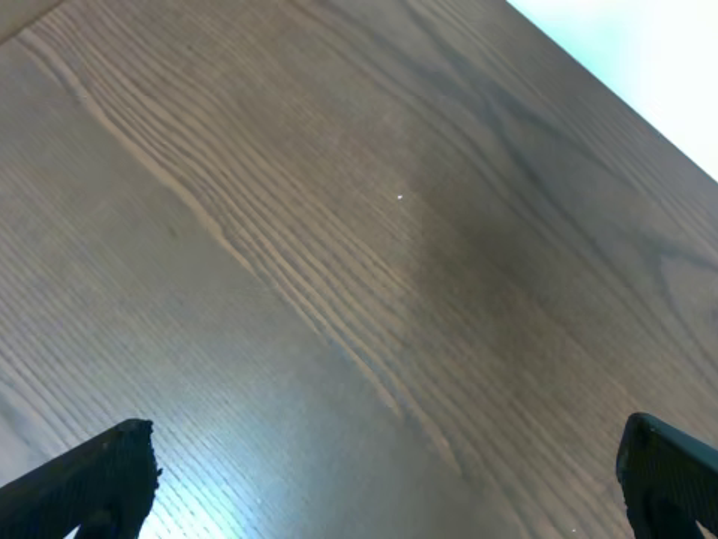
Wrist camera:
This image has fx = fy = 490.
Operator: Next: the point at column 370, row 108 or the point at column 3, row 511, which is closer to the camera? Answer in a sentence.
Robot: The point at column 3, row 511 is nearer.
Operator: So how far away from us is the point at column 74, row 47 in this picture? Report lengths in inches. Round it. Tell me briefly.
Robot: 17 inches from the camera.
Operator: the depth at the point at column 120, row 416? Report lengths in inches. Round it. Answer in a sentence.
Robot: That's 14 inches.
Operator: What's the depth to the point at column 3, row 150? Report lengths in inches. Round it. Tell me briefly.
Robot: Somewhere near 16 inches.
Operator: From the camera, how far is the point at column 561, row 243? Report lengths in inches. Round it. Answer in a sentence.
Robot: That's 16 inches.
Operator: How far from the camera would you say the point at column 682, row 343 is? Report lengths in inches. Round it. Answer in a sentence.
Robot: The depth is 16 inches.
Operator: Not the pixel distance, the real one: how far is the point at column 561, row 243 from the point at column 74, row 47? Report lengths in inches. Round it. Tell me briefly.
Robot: Just about 18 inches.
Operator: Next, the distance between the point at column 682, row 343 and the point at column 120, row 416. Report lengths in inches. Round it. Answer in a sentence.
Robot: It's about 18 inches.
